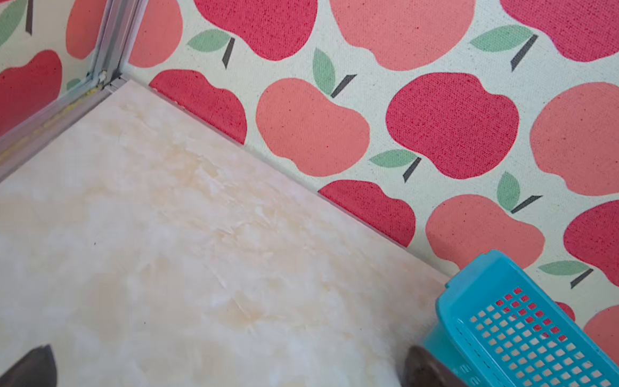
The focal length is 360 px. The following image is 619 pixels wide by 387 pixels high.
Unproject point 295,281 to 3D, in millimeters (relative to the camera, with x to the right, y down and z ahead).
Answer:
(-21, 96, 440)

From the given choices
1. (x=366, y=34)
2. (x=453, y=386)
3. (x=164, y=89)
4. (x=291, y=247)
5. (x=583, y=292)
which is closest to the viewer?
(x=453, y=386)

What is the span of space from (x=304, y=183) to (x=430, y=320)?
257 mm

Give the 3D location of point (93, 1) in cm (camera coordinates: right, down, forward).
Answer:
(-28.0, -23.5, 40.2)

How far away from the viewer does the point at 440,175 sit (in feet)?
2.041

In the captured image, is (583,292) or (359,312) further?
(583,292)

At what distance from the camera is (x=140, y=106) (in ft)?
1.517

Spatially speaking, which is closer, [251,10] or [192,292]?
[192,292]

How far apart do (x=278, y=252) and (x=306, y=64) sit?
259 millimetres

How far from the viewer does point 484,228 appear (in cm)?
67.4

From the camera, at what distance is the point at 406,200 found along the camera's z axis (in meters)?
0.647

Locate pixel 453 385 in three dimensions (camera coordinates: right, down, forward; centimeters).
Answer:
(2.9, 3.8, 8.9)

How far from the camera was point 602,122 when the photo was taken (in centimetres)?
57.8

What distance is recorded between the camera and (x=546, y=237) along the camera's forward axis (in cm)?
68.0

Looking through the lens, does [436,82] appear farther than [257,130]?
No

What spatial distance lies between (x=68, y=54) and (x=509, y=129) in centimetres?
62.2

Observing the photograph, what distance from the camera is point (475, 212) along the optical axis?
0.658 metres

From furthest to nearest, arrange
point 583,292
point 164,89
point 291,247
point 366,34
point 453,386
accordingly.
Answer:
point 583,292 → point 164,89 → point 366,34 → point 291,247 → point 453,386

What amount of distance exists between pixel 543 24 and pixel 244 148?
42.5cm

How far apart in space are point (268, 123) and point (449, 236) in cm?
35.6

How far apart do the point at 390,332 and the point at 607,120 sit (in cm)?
39.7

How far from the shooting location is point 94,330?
26.1cm

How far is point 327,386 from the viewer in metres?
0.378
